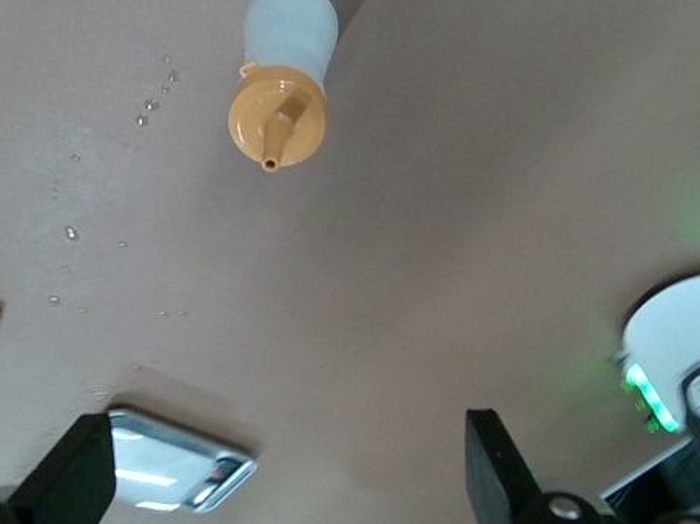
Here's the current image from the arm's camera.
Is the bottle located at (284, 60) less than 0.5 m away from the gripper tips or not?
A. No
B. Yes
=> B. Yes
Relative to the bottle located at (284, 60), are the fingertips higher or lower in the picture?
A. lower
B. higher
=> A. lower
